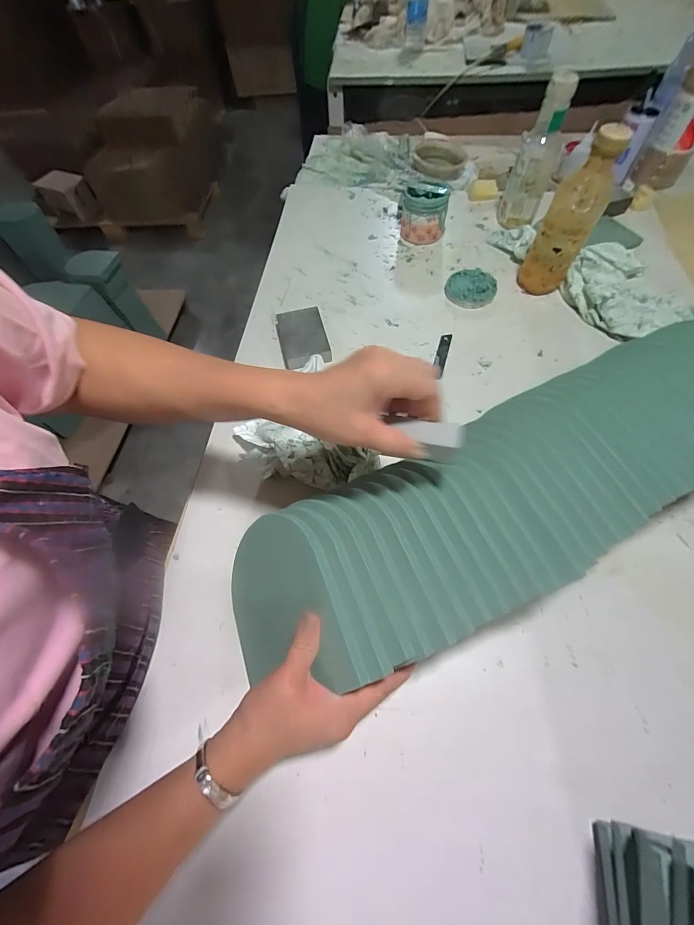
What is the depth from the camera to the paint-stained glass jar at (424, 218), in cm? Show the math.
Opposite edges: (424, 182), (424, 246)
True size across the line of sight: about 12.0 cm
Size in the image = 246 - 182 = 64 px
Focal length: about 350 px
Distance = focal length * true size / size in the image = 350 * 12.0 / 64 = 65.6 cm
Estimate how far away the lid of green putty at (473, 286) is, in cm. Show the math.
Opposite edges: (444, 288), (497, 288)
True size across the line of sight: about 9.1 cm
Size in the image = 497 - 444 = 53 px
Distance = focal length * true size / size in the image = 350 * 9.1 / 53 = 60.1 cm
